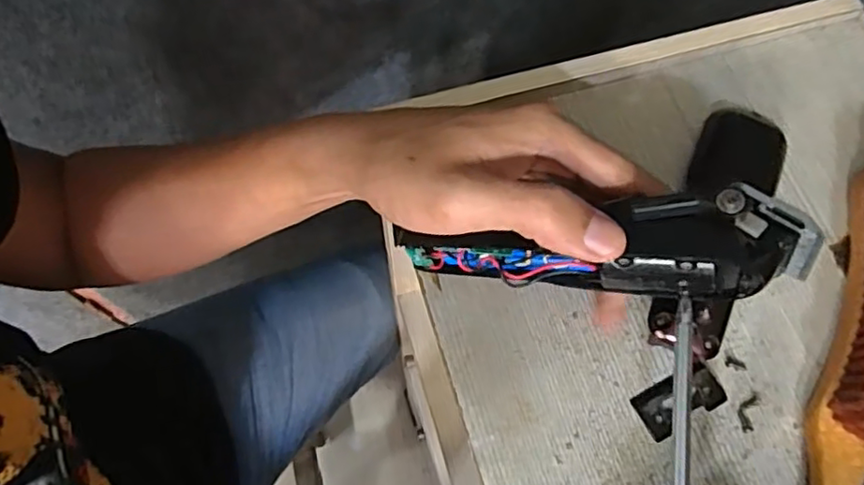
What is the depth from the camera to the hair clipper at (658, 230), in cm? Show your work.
Edges: (426, 271), (811, 217)
True size across the view ≈ 16.6 cm
Apparent size = √((811 - 426)² + (271 - 217)²) = 389 px
Focal length ≈ 630 px
Distance from the camera = focal length × true size / apparent size = 630 × 16.6 / 389 = 26.9 cm
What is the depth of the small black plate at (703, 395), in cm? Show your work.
Edges: (642, 422), (715, 377)
True size across the view ≈ 4.0 cm
Apparent size = √((715 - 642)² + (422 - 377)²) = 86 px
Distance from the camera = focal length × true size / apparent size = 630 × 4.0 / 86 = 29.3 cm
